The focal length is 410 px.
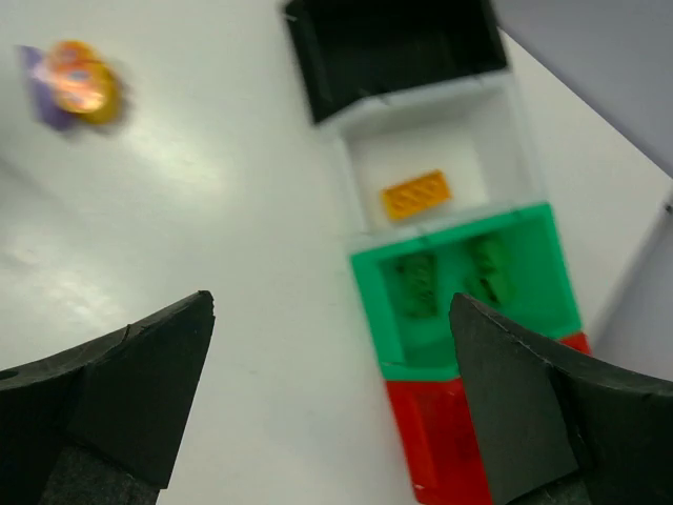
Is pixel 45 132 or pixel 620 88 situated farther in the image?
pixel 620 88

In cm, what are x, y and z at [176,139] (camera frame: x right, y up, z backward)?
(-15.9, 10.5, -38.8)

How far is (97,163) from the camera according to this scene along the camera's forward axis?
0.38 meters

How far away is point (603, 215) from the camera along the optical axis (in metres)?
0.46

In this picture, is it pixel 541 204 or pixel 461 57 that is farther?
pixel 461 57

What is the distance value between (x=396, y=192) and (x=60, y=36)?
34.2 cm

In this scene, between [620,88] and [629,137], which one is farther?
[629,137]

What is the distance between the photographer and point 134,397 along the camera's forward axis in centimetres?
9.6

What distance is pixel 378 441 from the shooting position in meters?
0.41

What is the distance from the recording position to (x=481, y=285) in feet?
1.38

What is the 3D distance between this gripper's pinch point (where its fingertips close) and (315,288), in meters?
0.26

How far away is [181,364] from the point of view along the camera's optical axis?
0.12 m

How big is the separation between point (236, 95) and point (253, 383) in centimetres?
27.7

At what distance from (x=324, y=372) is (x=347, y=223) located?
0.15 m

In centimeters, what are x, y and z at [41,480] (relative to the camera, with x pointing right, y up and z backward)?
(-5.1, -3.9, -6.9)

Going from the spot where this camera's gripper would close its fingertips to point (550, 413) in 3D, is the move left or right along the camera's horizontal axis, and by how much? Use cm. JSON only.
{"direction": "right", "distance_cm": 4.4}

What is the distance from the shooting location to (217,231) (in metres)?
0.39

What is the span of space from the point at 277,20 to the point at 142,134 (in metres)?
0.17

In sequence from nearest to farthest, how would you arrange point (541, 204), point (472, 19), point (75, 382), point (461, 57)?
point (75, 382), point (541, 204), point (472, 19), point (461, 57)

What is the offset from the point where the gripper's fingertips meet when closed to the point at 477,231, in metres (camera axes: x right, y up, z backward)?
(0.119, 0.034, -0.202)

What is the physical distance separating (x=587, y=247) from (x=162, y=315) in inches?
18.50

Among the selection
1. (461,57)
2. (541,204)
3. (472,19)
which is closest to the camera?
(541,204)

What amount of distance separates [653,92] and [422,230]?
0.32 metres

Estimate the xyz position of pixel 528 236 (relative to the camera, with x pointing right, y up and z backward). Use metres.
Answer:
(0.173, 0.013, -0.388)

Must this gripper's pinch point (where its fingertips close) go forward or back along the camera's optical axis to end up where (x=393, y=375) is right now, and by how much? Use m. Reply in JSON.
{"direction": "forward", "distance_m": 0.223}

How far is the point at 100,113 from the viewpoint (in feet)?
1.17

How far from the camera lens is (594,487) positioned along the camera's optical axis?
0.218ft
